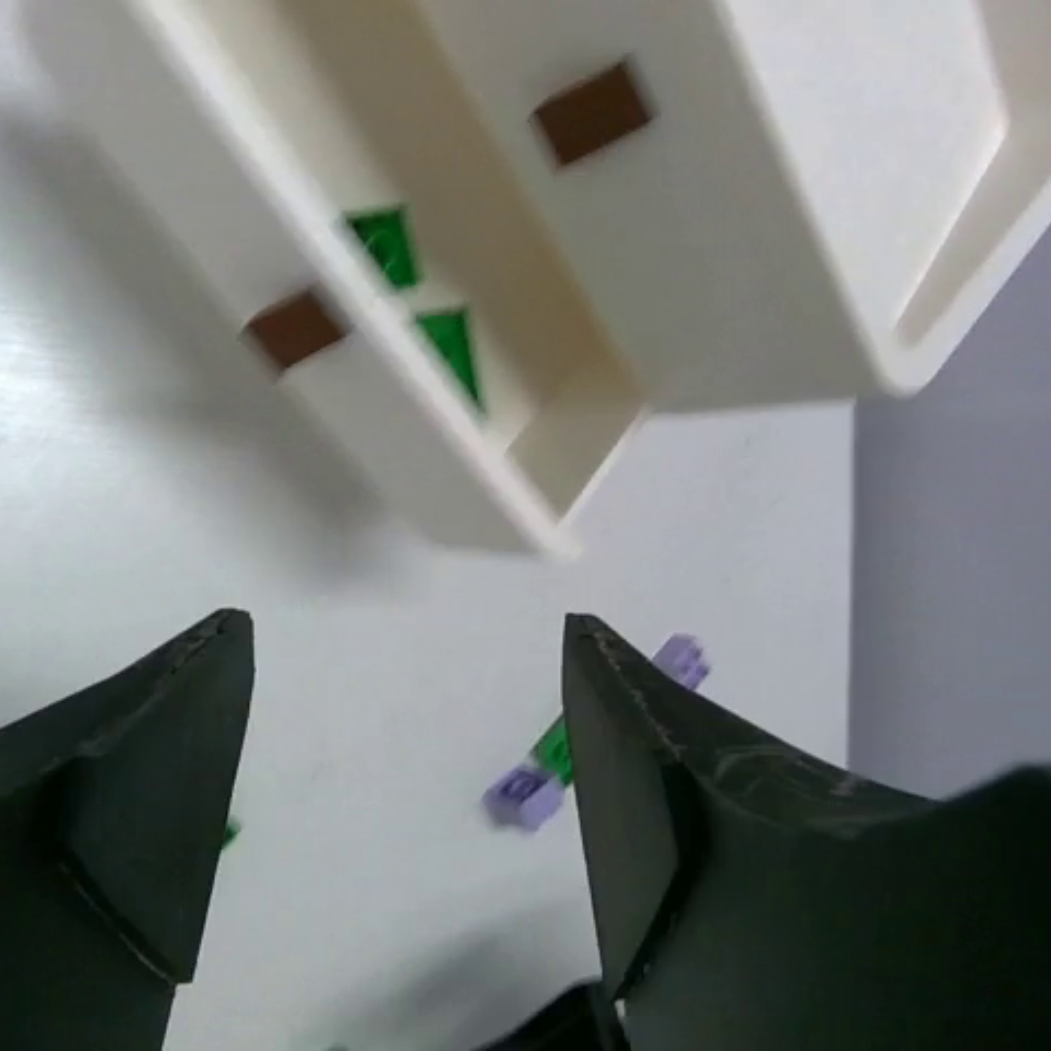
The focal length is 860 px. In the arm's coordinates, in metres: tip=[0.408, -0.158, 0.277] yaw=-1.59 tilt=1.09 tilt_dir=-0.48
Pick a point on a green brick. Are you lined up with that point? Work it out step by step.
Green brick: at (386, 235)
Going straight down, the gripper lands at: (19, 590)
Gap right in the image ≈ 0.104 m
Gap up in the image ≈ 0.139 m
Image right, in the arm's axes = (cos(yaw), sin(yaw)) = (cos(-1.59), sin(-1.59)) = (-0.019, -1.000)
Image up, in the arm's axes = (-sin(yaw), cos(yaw)) = (1.000, -0.019)
Move = gap right · image right + gap up · image up = 0.104 · (-0.019, -1.000) + 0.139 · (1.000, -0.019) = (0.137, -0.107) m
Target = tip + move = (0.408, -0.158) + (0.137, -0.107) = (0.545, -0.265) m
Distance to move = √(0.137² + (-0.107)²) = 0.174 m
Lined up (within 0.02 m)? 0.174 ≥ 0.02, so no
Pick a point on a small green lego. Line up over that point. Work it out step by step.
Small green lego: at (550, 754)
Going straight down, the gripper lands at: (19, 590)
Gap right in the image ≈ 0.305 m
Gap up in the image ≈ -0.107 m
Image right, in the arm's axes = (cos(yaw), sin(yaw)) = (cos(-1.59), sin(-1.59)) = (-0.019, -1.000)
Image up, in the arm's axes = (-sin(yaw), cos(yaw)) = (1.000, -0.019)
Move = gap right · image right + gap up · image up = 0.305 · (-0.019, -1.000) + (-0.107) · (1.000, -0.019) = (-0.113, -0.303) m
Target = tip + move = (0.408, -0.158) + (-0.113, -0.303) = (0.295, -0.461) m
Distance to move = √((-0.113)² + (-0.303)²) = 0.323 m
Lined up already (within 0.02 m)? 0.323 ≥ 0.02, so no
